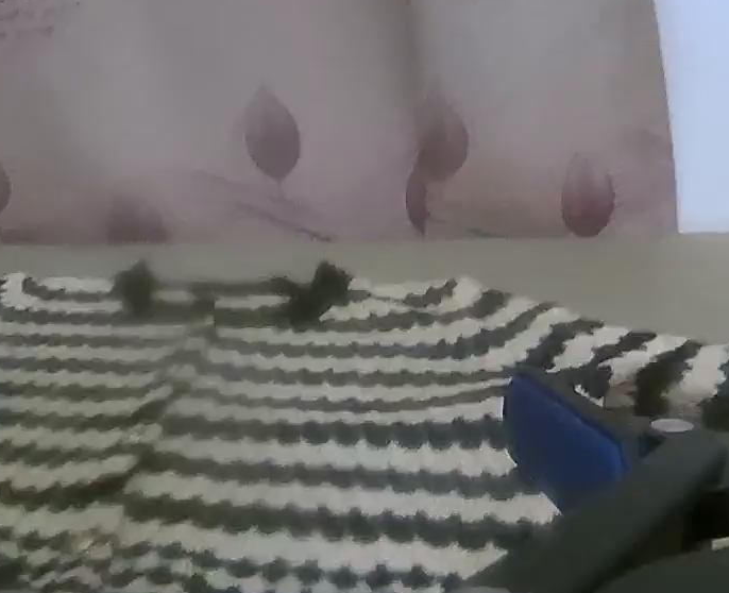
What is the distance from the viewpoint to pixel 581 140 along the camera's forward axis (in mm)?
721

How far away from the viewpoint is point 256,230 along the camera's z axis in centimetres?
77.0

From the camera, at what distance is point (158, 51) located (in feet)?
2.33

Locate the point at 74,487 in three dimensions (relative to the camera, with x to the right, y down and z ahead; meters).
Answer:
(-0.132, 0.092, 0.350)

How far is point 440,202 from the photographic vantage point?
29.20 inches

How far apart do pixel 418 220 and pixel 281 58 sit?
0.656 feet

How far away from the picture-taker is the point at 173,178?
750 millimetres

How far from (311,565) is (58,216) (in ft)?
1.85

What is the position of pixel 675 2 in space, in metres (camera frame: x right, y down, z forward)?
(0.307, -0.269, 0.689)

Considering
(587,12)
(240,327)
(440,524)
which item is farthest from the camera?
(587,12)

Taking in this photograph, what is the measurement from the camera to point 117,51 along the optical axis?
0.70 metres

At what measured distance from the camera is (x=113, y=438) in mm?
392

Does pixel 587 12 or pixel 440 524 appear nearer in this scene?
pixel 440 524

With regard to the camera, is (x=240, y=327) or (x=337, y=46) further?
(x=337, y=46)

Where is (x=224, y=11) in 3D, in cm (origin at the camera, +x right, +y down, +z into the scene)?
(-12.7, -26.4, 69.9)

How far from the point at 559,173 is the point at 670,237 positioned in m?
0.13

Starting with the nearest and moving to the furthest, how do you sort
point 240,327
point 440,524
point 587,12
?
point 440,524 → point 240,327 → point 587,12

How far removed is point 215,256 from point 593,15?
1.355 ft

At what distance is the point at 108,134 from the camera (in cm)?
72.5

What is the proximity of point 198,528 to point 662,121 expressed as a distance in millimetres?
596

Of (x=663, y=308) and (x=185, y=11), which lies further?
(x=185, y=11)

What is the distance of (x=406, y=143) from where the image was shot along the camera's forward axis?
73.5 cm

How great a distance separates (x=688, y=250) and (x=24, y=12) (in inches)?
26.28
